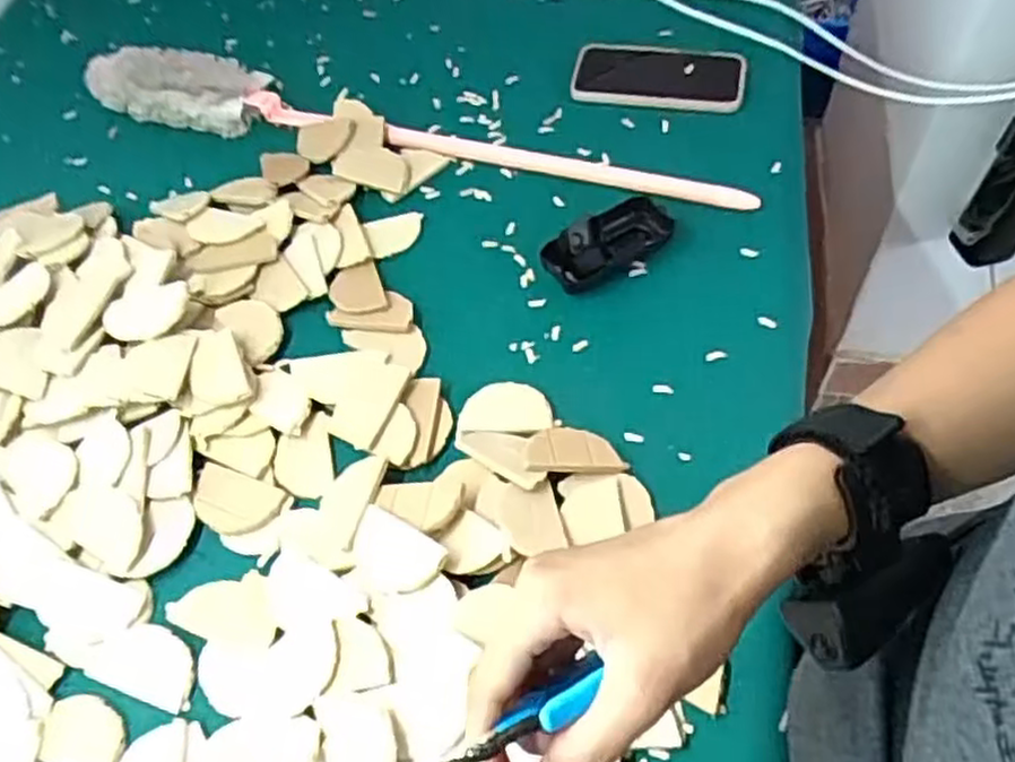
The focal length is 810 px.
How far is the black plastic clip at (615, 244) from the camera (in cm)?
67.3
